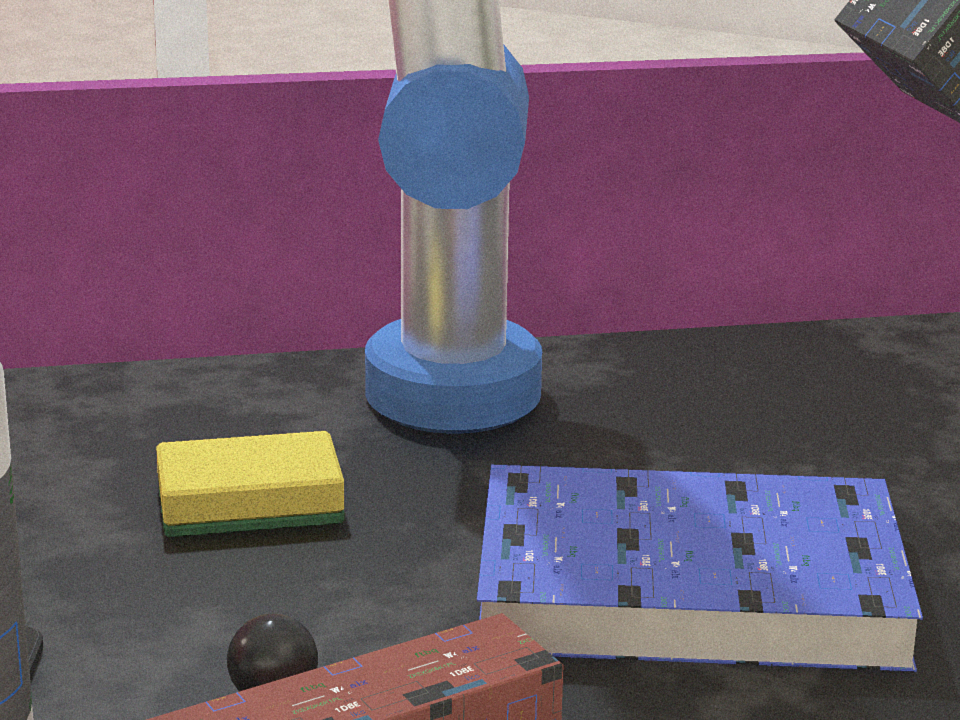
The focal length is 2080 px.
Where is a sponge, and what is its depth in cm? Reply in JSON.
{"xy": [249, 483], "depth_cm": 105.1}
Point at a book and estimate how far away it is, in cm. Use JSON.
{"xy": [699, 567], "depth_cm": 97.4}
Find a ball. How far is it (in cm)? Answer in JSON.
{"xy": [270, 651], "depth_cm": 89.2}
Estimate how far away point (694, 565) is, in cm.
97.5
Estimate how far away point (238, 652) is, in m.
0.897
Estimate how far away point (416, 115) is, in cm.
109.7
